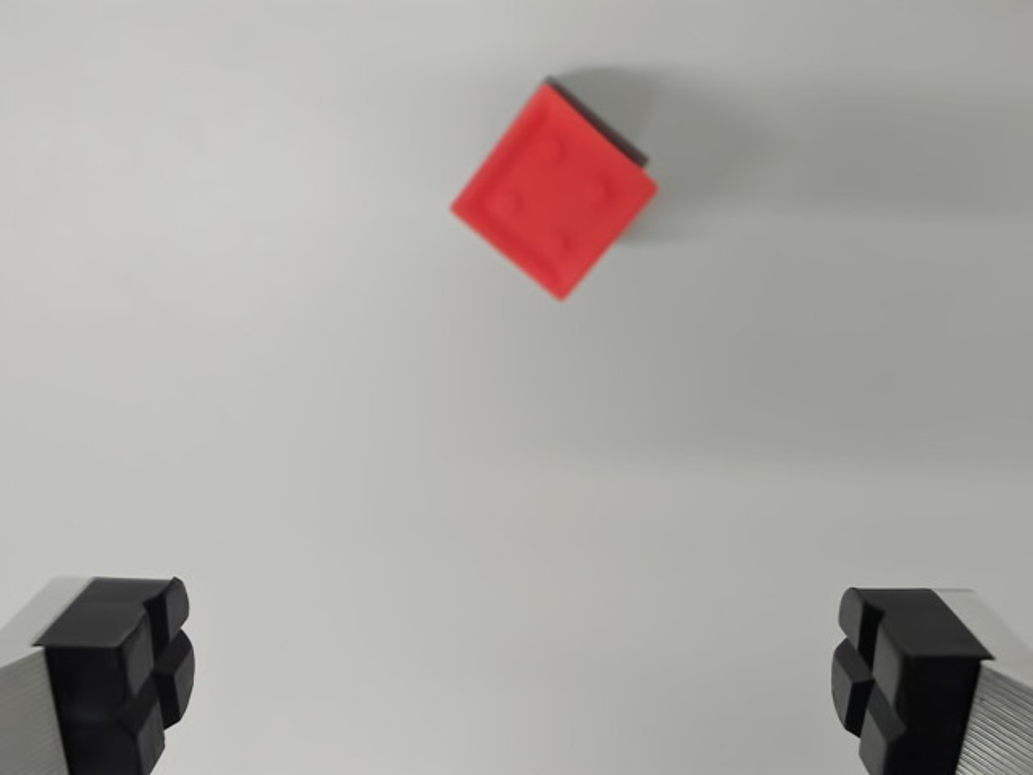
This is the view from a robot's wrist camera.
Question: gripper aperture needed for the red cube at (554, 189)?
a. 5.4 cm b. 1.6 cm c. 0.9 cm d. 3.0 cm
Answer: a

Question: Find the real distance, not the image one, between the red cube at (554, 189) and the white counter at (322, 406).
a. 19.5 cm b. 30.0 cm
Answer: a

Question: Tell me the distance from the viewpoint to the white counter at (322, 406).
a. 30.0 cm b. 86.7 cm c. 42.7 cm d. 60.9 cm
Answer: c

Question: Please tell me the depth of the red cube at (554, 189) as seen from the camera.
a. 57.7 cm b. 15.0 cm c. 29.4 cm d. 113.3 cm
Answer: c

